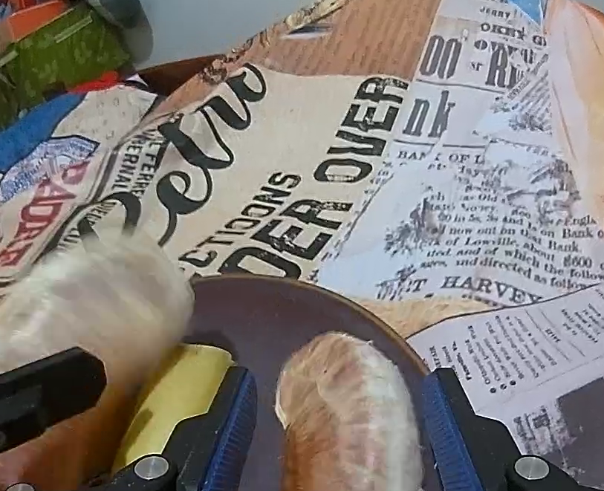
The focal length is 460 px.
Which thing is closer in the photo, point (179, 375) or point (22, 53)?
point (179, 375)

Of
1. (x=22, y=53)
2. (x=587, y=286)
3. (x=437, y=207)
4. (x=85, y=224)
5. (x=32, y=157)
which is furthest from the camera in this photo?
(x=22, y=53)

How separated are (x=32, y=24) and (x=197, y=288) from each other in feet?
4.822

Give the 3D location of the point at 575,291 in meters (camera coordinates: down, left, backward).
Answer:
(0.020, -0.126, -0.186)

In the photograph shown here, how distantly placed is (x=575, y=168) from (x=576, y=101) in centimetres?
9.7

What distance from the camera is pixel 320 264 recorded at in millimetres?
248

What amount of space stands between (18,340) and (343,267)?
166mm

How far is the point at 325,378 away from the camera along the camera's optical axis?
14.5 cm

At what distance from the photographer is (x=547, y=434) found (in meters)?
0.129

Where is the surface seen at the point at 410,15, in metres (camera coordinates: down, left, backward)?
(-0.226, -0.102, -0.402)

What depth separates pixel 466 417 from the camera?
89mm

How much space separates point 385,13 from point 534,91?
172mm

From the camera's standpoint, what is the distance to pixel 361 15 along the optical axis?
42.3 cm

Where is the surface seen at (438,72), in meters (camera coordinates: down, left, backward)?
(-0.150, -0.114, -0.363)

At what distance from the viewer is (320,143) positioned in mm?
344

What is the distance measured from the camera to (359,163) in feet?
1.049

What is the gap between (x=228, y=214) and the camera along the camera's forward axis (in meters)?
0.304

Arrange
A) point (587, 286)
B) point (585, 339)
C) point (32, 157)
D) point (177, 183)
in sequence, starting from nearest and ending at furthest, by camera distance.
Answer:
1. point (585, 339)
2. point (587, 286)
3. point (177, 183)
4. point (32, 157)

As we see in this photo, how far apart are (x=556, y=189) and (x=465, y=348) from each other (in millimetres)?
141

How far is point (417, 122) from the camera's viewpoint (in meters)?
0.336

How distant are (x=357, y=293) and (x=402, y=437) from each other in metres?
0.105

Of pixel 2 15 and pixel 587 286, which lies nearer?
pixel 587 286

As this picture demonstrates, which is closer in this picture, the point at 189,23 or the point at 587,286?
the point at 587,286
